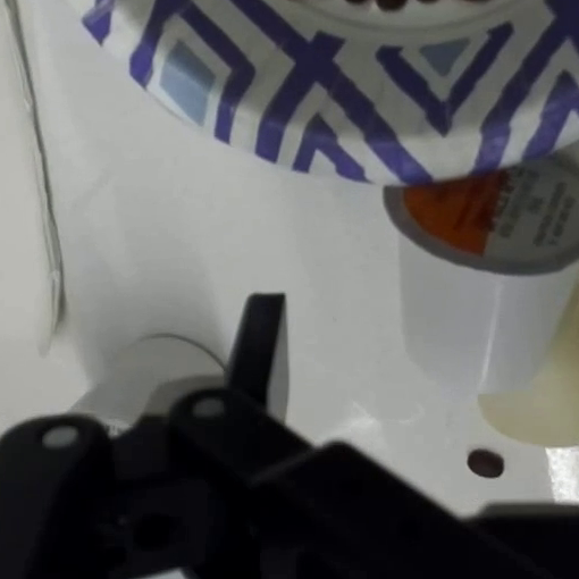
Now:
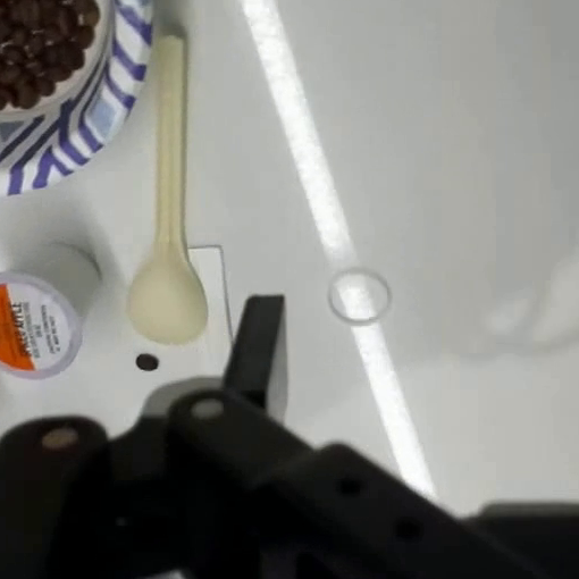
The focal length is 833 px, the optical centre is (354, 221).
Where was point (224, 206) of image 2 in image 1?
out of view
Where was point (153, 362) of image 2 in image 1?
[495, 463]
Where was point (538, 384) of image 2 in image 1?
out of view
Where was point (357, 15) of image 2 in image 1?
out of view
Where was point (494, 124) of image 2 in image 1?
out of view
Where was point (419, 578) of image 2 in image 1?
on the gripper
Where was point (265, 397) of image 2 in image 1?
on the gripper
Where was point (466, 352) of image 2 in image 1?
out of view
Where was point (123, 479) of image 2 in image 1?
on the gripper
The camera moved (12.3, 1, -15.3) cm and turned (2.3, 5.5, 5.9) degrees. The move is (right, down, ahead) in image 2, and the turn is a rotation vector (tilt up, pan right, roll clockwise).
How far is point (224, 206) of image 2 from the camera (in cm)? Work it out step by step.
In image 1: out of view, so can't triangulate
Depth by eye ≈ 36.1 cm
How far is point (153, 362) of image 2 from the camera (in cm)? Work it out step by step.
In image 1: (495, 463)
Lens distortion: small
Corrected for the turn = (495, 463) rotated by (-2.3, -5.5, -5.9) degrees = (441, 485)
Shift in x = 441 - 153 = 288 px
Pixels from centre = 441 - 354 = 87 px
Depth = (focal length * move right - pixels from centre * move ahead) / shift = (833 * 12.3 - 87 * (-15.3)) / 288 = (10245.9 - (-1331.1)) / 288 = 11577 / 288 = 40.2 cm
